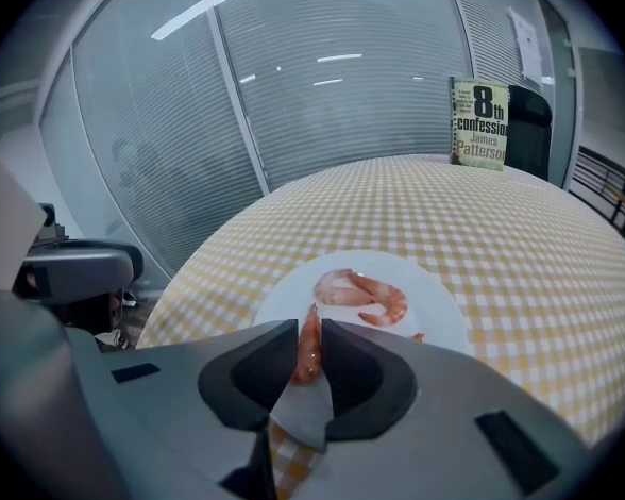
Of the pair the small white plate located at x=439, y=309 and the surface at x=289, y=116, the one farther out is the surface at x=289, y=116.
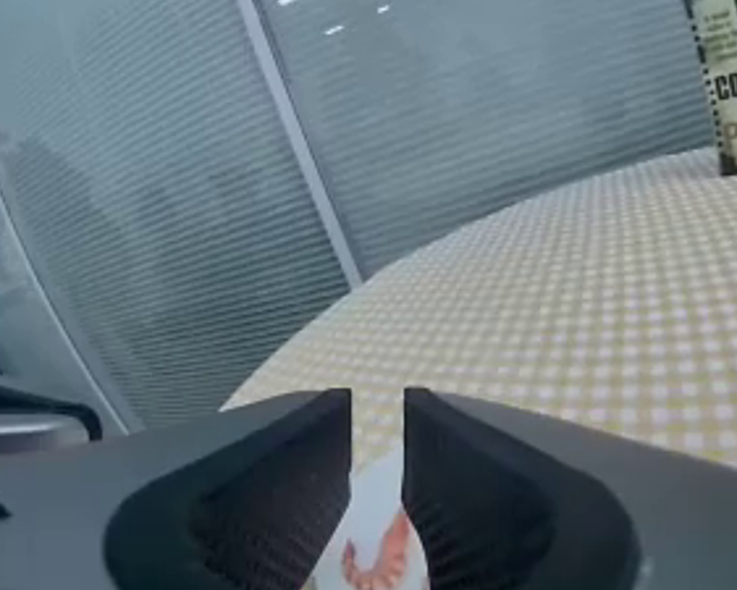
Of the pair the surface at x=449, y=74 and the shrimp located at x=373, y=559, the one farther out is the surface at x=449, y=74.
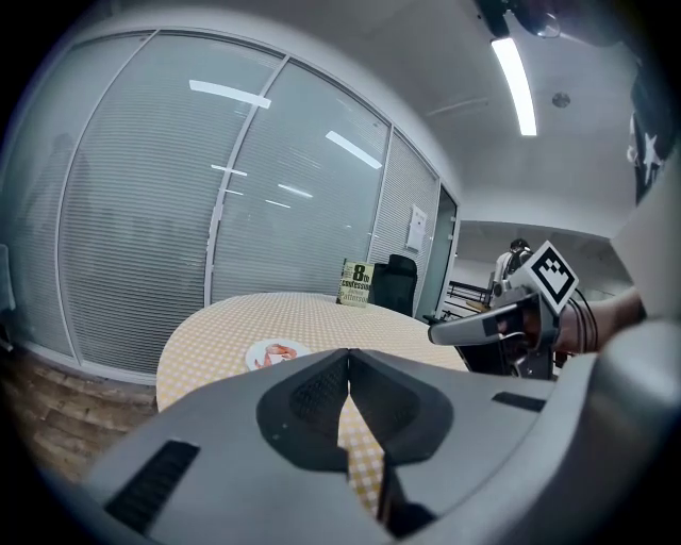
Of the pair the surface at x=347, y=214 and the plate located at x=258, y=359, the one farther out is the surface at x=347, y=214.
